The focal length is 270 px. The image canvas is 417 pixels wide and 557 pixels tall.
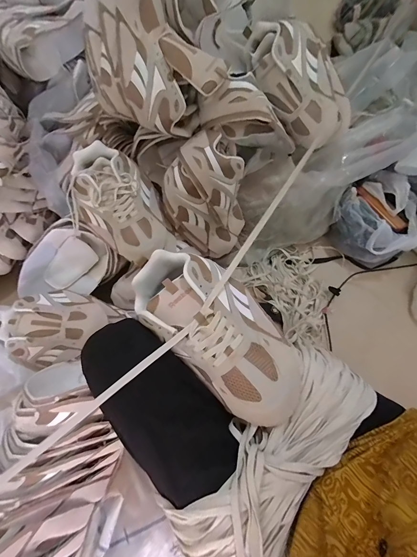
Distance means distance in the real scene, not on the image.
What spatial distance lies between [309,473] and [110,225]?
532mm

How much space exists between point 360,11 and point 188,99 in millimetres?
775

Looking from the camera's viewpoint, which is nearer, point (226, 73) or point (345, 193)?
point (226, 73)

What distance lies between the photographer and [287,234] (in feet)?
2.403

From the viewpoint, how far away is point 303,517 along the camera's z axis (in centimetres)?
28.3

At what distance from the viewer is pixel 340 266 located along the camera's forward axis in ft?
2.513

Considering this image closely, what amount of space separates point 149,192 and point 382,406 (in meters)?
0.581

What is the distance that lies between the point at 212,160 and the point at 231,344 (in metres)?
0.373

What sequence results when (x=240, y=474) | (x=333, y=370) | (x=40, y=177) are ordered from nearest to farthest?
(x=240, y=474) < (x=333, y=370) < (x=40, y=177)

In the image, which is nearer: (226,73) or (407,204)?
(226,73)

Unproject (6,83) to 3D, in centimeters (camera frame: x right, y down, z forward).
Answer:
(-60.5, -58.3, 80.8)

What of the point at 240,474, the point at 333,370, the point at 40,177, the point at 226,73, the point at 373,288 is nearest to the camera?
the point at 240,474

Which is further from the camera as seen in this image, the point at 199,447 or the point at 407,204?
the point at 407,204

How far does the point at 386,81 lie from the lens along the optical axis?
0.728 metres

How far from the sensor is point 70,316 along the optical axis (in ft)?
1.901

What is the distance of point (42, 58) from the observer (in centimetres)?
72.8

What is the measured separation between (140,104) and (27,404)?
579mm

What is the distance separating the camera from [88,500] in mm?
489

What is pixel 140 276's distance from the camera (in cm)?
38.5

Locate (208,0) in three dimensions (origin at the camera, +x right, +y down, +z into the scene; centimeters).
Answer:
(0.0, -55.1, 53.4)

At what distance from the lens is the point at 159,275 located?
39.0 centimetres

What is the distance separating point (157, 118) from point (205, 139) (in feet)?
0.330

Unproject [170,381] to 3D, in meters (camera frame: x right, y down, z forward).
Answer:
(-0.048, 0.131, 0.343)
